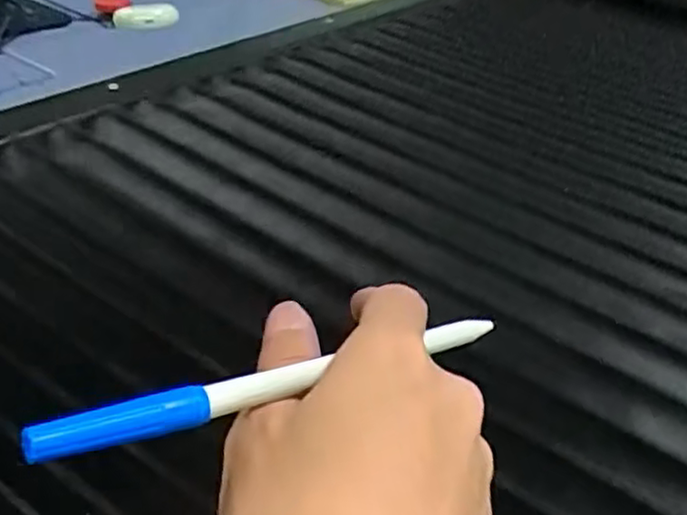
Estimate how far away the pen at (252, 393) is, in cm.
22.5
